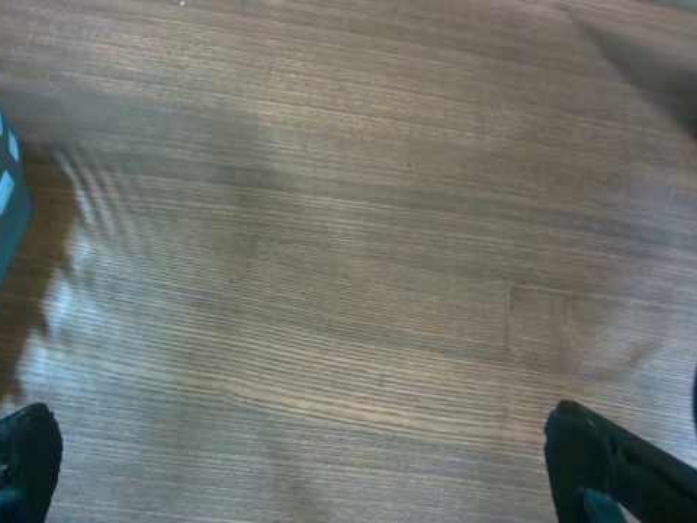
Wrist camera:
(1) Depth-wise, the point at [598, 323] or the point at [246, 455]: which comes first?
Solution: The point at [246, 455]
(2) Depth-wise, the point at [124, 376] or the point at [633, 84]: which comes first?
Solution: The point at [124, 376]
(3) Is the point at [172, 330] nearer than 200 millimetres to the camera or not?
Solution: No
(4) How far into the scene is the point at [32, 291], counting from the camera in mm?
Solution: 253 millimetres
(5) What depth would a depth sensor at the camera report for the point at [13, 310] in mm?
Solution: 247 millimetres
